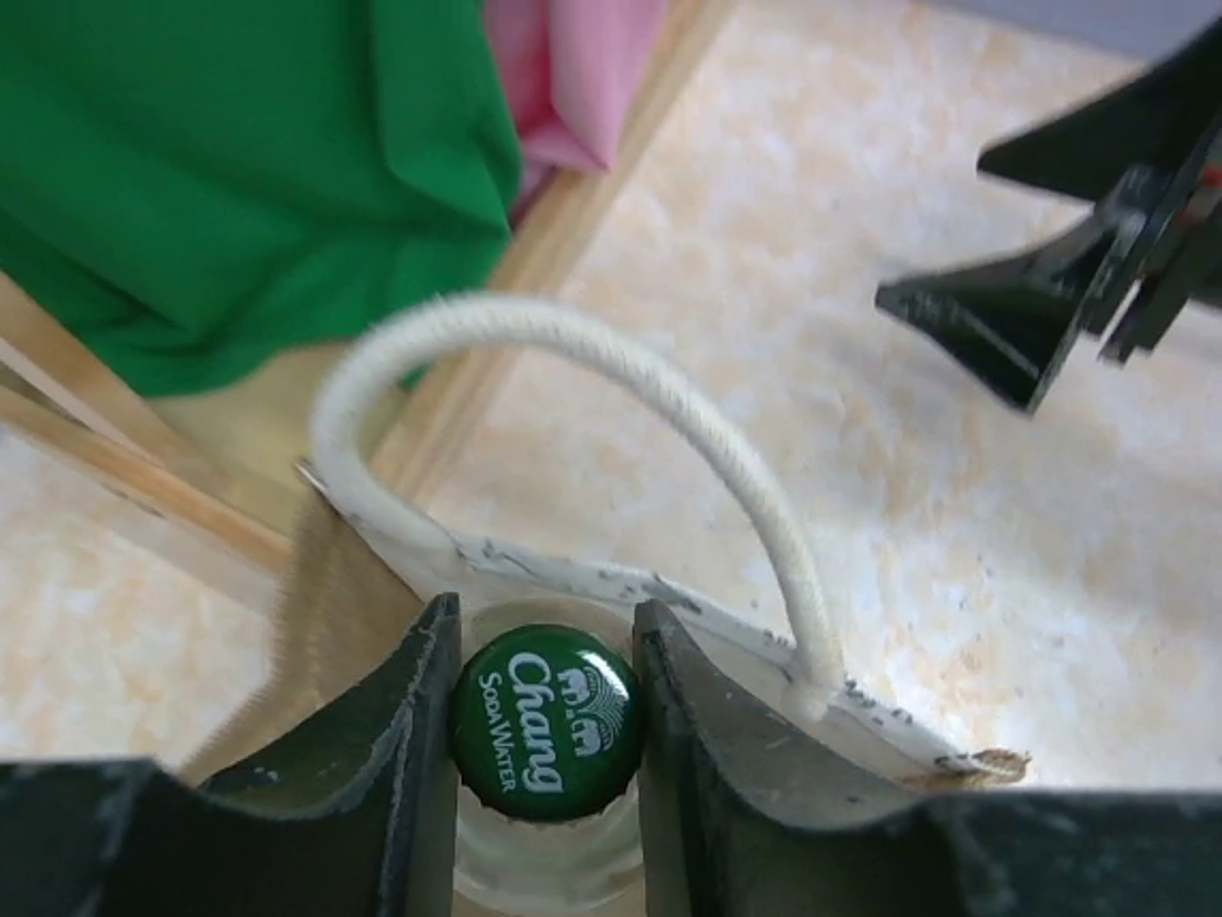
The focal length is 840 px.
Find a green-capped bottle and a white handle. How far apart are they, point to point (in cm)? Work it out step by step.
Green-capped bottle: at (545, 727), depth: about 8.9 cm
White handle: at (449, 325), depth: about 17.2 cm
Gap in the image plane: about 6.5 cm
Depth gap = 17.2 - 8.9 = 8.3 cm
Distance = sqrt(gap in the image plane^2 + depth gap^2) = sqrt(6.5^2 + 8.3^2) = 10.5 cm
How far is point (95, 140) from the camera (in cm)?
30.3
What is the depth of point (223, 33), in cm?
27.7
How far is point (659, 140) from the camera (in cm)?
48.5
